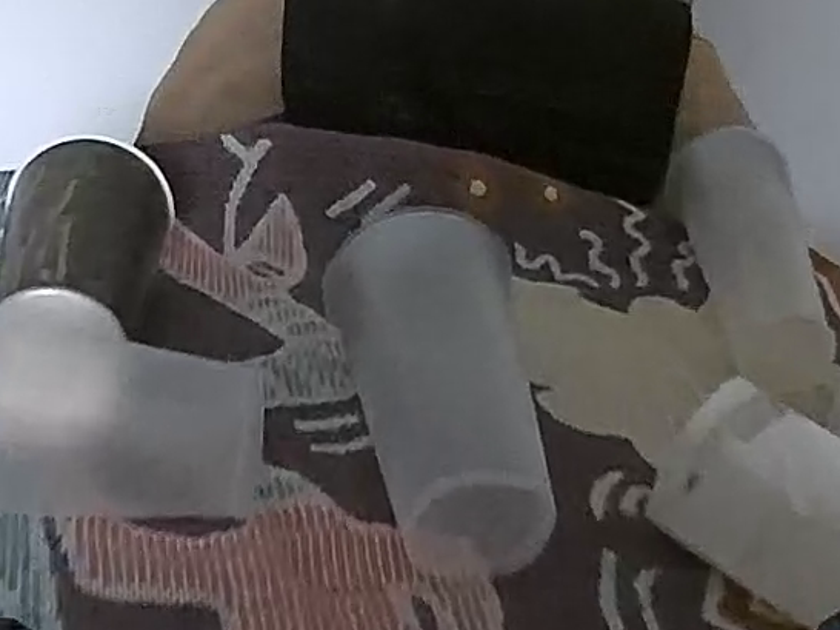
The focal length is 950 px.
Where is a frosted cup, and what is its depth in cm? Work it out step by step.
Position in the image: (420, 285)
Edges: (364, 409), (524, 379)
Size in the image = sqrt((524 - 364)**2 + (409 - 379)**2) = 163 px
Actual size ~ 6.4 cm
Depth = focal length * actual size / size in the image = 950 * 6.4 / 163 = 37.3 cm
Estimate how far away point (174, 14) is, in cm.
163.9
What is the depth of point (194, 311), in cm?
47.3
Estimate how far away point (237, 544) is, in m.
0.334
